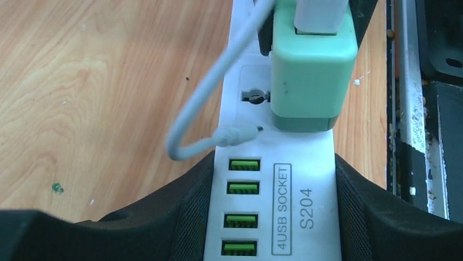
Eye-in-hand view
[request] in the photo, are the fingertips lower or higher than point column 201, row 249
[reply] higher
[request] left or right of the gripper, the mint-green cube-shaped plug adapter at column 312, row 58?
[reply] right
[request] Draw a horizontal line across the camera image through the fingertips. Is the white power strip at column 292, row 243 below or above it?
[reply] below
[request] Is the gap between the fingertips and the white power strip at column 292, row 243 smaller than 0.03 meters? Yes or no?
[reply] no
